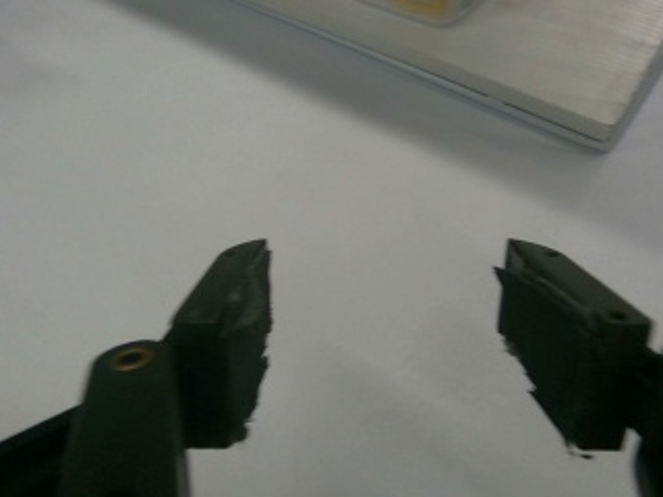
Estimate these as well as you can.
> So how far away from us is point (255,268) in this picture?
That's 8.7 cm.
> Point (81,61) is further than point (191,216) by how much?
Depth difference is 6.9 cm.
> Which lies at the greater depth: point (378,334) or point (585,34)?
Point (585,34), I'd say.
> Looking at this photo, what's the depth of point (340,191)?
Maybe 21.0 cm.
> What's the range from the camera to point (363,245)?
About 19.4 cm.
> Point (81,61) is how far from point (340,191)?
It comes to 19.3 cm.
